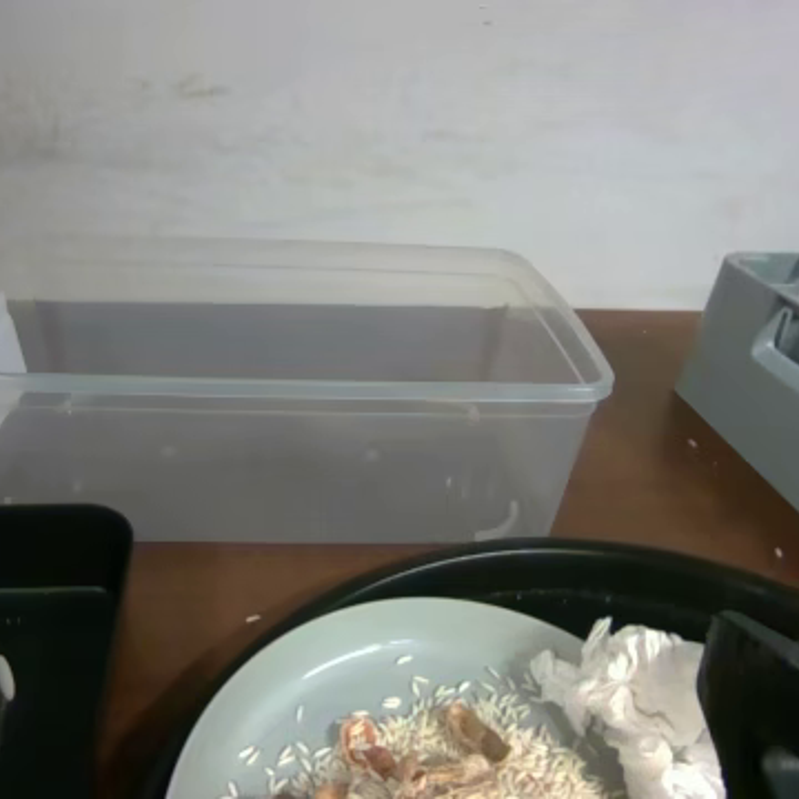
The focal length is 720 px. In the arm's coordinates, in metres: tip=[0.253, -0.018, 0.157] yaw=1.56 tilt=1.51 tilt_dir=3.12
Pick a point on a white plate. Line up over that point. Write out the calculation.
White plate: at (327, 673)
Where the gripper would land: below the image
Offset right in the image ≈ 0.000 m
Offset up in the image ≈ 0.127 m
Image right, in the arm's axes = (cos(yaw), sin(yaw)) = (cos(1.56), sin(1.56)) = (0.011, 1.000)
Image up, in the arm's axes = (-sin(yaw), cos(yaw)) = (-1.000, 0.011)
Move = offset right · image right + offset up · image up = 0.000 · (0.011, 1.000) + 0.127 · (-1.000, 0.011) = (-0.127, 0.001) m
Target = tip + move = (0.253, -0.018) + (-0.127, 0.001) = (0.126, -0.017) m
Length of the move = √((-0.127)² + 0.001²) = 0.127 m
Lined up already (within 0.02 m)? 0.127 ≥ 0.02, so no
